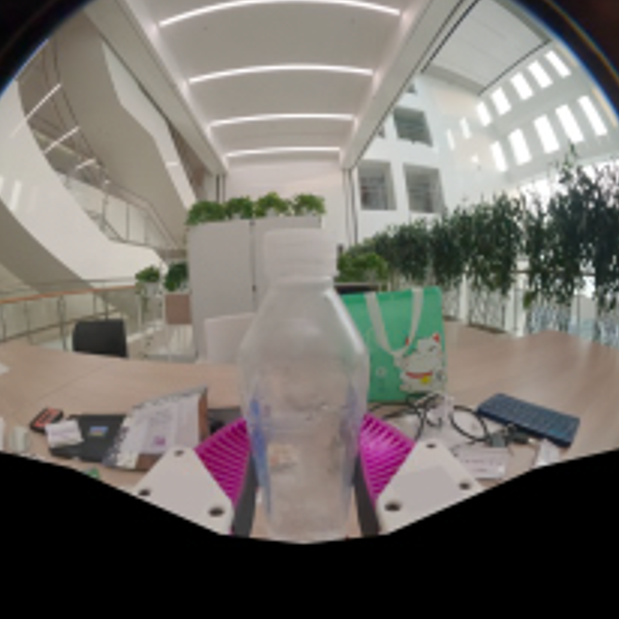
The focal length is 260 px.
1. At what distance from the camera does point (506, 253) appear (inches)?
81.2 inches
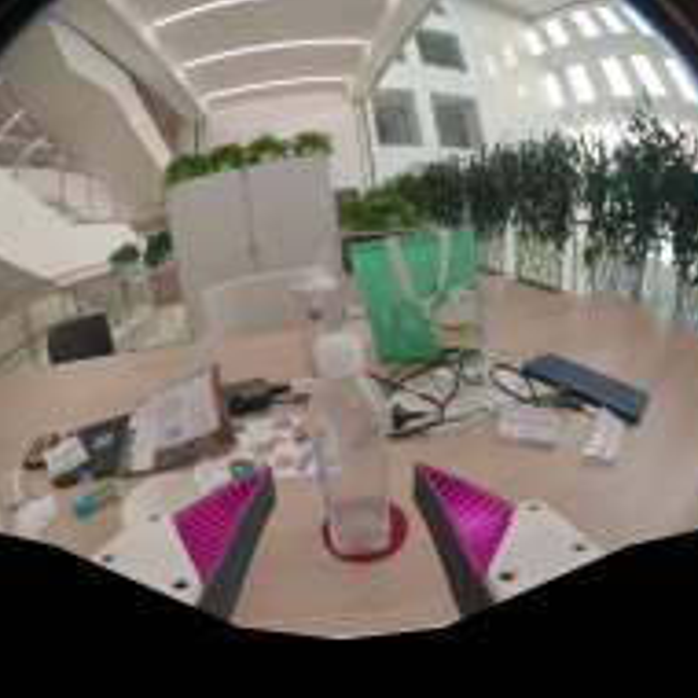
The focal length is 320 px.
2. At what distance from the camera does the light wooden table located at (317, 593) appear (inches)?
9.0 inches
